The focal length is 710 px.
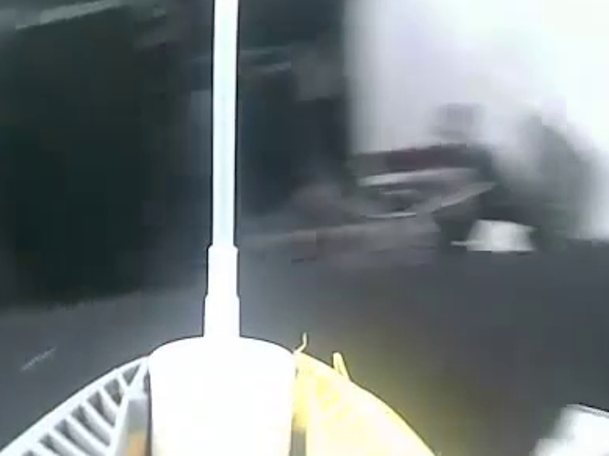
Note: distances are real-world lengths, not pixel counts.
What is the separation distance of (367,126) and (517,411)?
1.378m

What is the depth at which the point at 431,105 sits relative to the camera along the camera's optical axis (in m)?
1.803

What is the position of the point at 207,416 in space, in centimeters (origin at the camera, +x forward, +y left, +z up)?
(10.8, 1.5, -2.9)

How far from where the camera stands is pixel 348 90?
173.0cm

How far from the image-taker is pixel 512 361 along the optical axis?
50.0 cm

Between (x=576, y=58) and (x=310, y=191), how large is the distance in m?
0.649

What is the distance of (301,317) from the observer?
544 millimetres

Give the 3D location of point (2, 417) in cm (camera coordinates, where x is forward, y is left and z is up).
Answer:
(47.4, 20.7, -13.0)

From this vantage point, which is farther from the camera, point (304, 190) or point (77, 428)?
point (304, 190)

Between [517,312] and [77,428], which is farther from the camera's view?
[517,312]

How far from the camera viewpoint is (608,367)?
0.493m

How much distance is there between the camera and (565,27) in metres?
1.424

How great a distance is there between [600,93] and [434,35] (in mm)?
473

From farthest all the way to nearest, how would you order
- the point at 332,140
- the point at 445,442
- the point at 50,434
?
the point at 332,140 → the point at 445,442 → the point at 50,434

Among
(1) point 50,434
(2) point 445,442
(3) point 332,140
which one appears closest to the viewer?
(1) point 50,434

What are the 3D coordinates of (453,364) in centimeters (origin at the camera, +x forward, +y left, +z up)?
(50.0, -10.2, -9.4)

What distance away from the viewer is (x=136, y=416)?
0.106 m

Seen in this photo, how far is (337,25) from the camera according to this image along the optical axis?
5.427 feet

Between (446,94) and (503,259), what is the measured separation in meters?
1.271

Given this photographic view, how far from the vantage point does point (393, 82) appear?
176.4cm

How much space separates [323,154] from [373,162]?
0.467 feet

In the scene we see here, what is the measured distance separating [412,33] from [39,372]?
141.8cm

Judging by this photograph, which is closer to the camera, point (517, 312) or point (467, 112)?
point (517, 312)
